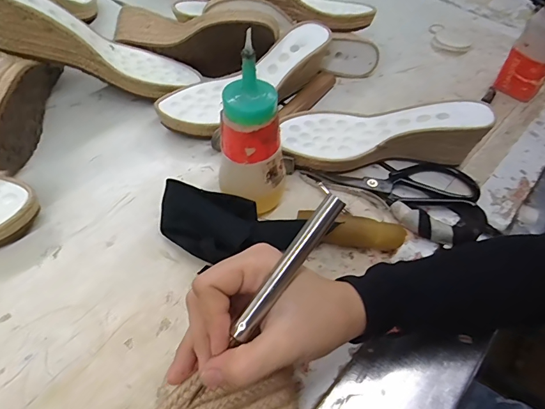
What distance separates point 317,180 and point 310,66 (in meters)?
0.174

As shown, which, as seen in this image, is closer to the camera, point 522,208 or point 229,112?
point 229,112

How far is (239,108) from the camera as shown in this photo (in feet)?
1.035

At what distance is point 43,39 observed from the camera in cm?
45.1

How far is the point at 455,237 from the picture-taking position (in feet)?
1.228

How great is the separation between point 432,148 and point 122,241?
336 mm

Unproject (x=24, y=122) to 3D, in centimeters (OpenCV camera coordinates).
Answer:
(-25.1, -8.4, 42.3)

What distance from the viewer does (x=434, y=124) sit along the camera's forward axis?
0.407m

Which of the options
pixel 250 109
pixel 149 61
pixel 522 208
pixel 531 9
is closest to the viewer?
pixel 250 109

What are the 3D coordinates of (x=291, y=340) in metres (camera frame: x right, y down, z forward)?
(0.011, 0.077, 0.222)

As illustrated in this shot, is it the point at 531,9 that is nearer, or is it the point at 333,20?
the point at 333,20

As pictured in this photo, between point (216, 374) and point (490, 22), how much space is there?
72.9 cm

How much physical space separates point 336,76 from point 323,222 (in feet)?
1.269

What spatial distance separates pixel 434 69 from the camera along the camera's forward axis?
57.9cm

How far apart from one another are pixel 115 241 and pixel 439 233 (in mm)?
311

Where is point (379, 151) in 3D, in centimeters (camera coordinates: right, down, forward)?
(12.0, -5.9, 42.9)

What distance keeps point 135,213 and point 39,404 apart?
17.3cm

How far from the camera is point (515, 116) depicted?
19.98 inches

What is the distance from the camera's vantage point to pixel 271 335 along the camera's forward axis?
22.2 cm

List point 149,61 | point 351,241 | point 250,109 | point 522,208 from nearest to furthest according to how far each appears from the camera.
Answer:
1. point 250,109
2. point 351,241
3. point 522,208
4. point 149,61

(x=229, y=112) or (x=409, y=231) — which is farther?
(x=409, y=231)

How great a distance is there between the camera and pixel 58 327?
327mm

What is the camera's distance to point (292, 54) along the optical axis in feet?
1.619
